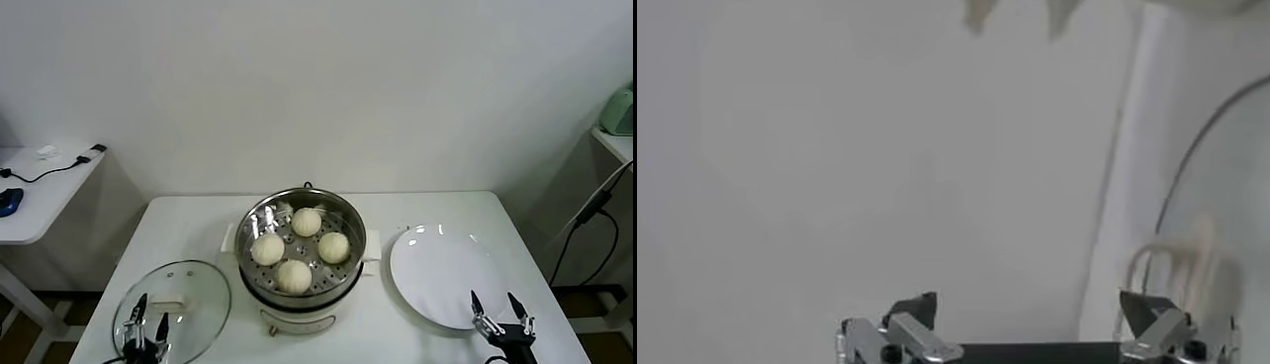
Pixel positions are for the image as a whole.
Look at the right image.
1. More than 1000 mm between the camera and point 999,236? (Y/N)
N.
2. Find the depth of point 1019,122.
651 mm.
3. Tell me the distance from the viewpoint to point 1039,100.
643 mm.
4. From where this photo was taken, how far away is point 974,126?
663 mm.
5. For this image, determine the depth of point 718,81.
688 mm.
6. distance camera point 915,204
691 mm.
